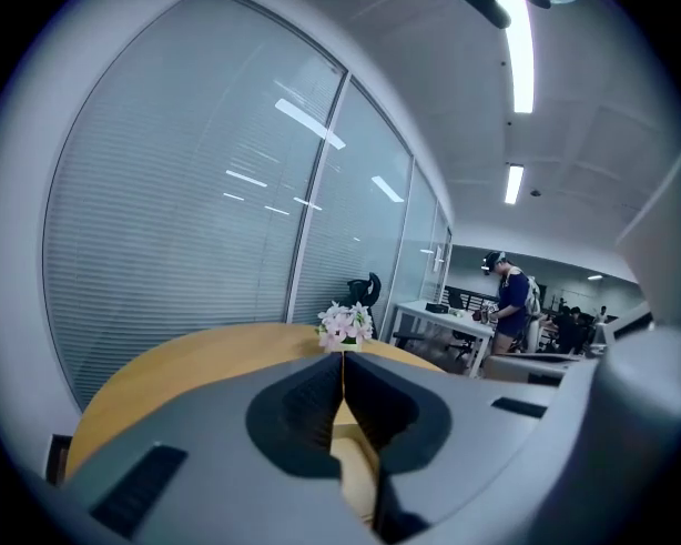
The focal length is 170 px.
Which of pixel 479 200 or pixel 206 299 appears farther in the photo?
pixel 479 200

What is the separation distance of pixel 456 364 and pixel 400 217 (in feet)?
7.277

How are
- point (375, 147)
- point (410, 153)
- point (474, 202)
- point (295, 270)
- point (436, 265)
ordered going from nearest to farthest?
point (295, 270)
point (375, 147)
point (410, 153)
point (436, 265)
point (474, 202)

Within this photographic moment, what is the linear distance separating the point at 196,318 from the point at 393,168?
167.5 cm

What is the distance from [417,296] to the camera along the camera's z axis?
2.333 metres

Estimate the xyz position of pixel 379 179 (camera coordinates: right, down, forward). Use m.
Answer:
(0.303, -0.721, 1.180)

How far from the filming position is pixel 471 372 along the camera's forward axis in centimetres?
116.3

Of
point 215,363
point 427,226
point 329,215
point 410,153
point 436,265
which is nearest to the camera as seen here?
point 215,363

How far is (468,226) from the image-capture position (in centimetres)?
352.1

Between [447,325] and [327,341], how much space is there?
1.431m

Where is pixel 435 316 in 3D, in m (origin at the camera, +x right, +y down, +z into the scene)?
(0.921, 0.431, 1.472)

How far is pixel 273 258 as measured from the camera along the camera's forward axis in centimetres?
74.5

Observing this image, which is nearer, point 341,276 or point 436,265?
point 341,276

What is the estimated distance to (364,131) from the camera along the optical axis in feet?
3.155

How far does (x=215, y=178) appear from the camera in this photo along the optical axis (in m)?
0.496

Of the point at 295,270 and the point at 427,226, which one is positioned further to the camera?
the point at 427,226

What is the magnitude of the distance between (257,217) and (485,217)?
4.815m

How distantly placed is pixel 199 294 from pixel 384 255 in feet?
4.265

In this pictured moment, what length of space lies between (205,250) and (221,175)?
0.957 feet

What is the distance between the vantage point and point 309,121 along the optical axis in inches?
27.24

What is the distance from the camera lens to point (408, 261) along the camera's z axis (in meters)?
1.831

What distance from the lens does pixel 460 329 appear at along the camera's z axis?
129.6 cm

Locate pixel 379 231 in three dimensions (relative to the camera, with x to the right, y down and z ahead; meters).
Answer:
(0.315, -0.329, 1.299)
